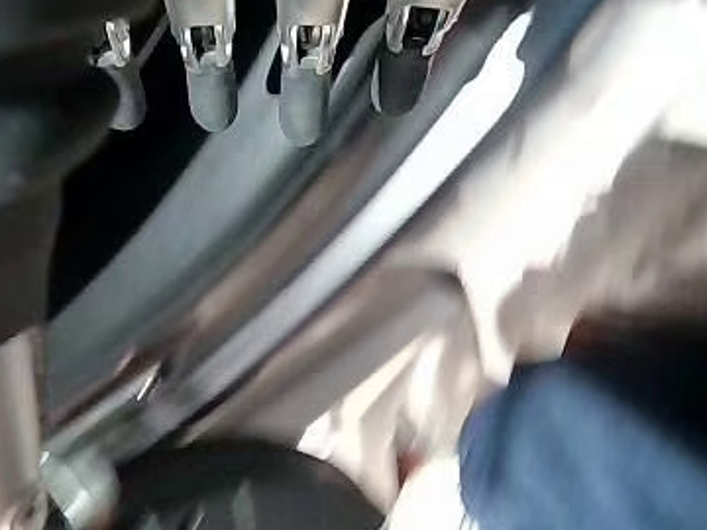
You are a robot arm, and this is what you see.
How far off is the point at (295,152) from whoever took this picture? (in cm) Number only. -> 19.5
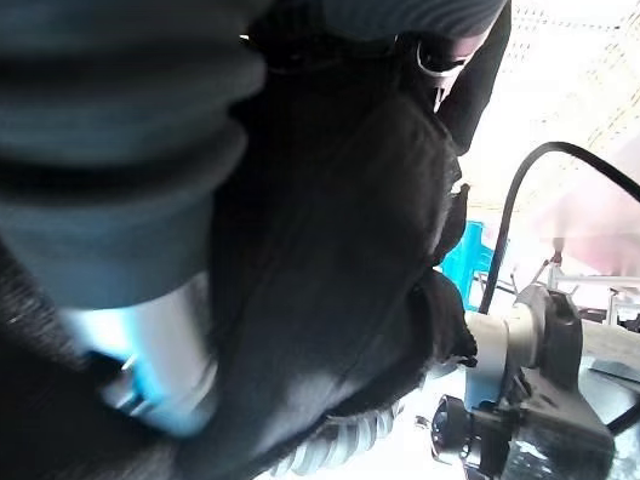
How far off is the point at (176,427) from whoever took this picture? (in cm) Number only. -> 8.2
